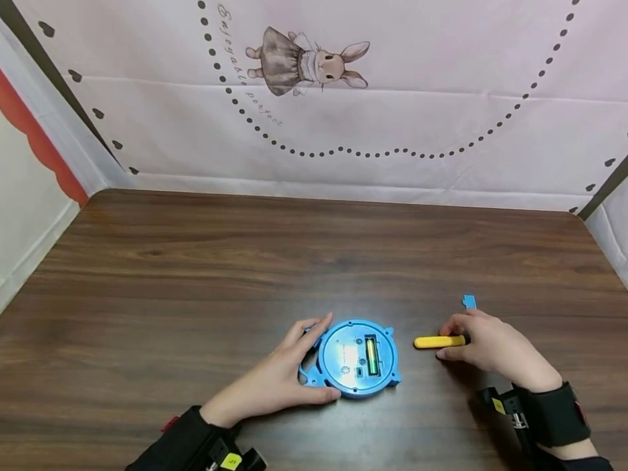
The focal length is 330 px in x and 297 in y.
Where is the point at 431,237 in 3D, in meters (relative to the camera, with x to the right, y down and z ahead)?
(0.222, 0.005, 0.600)

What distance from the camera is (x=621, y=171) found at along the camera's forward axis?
55.8cm

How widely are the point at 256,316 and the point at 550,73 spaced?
59.9 cm

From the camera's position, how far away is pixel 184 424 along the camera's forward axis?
1.178 feet

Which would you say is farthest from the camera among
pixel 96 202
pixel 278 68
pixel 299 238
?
pixel 96 202

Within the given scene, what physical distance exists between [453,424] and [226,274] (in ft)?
1.33

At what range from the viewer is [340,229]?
61.9 centimetres

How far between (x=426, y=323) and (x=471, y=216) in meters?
0.29

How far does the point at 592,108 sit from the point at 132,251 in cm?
81.0

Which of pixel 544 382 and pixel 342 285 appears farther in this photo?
pixel 342 285

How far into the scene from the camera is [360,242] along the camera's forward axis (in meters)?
0.59

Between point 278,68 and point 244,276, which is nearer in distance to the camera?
point 278,68

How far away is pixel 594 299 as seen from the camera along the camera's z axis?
0.50 metres

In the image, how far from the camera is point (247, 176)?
64.2cm

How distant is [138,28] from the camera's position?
0.45 m

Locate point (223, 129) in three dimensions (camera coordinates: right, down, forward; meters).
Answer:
(-0.149, -0.196, 0.557)

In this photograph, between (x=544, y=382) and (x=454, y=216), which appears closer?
(x=544, y=382)

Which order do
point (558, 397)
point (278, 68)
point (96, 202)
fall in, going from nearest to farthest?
point (558, 397) → point (278, 68) → point (96, 202)

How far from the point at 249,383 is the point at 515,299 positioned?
1.395ft

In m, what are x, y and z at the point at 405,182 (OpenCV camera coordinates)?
(0.181, -0.116, 0.628)

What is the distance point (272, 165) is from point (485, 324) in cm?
45.4

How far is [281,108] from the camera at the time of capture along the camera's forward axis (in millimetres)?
525

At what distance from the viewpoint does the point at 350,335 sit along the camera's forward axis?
1.452 ft
